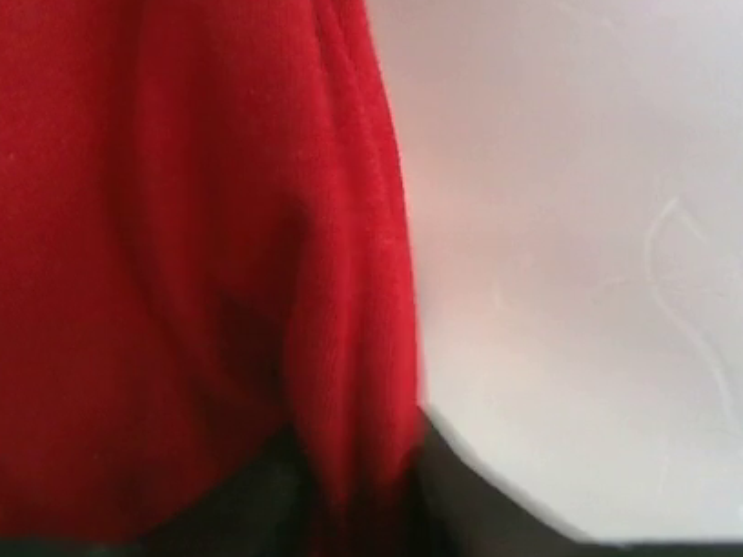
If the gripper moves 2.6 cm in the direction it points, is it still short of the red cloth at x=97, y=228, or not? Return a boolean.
false
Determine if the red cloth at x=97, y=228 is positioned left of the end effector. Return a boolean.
true
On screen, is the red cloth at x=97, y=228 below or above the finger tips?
above
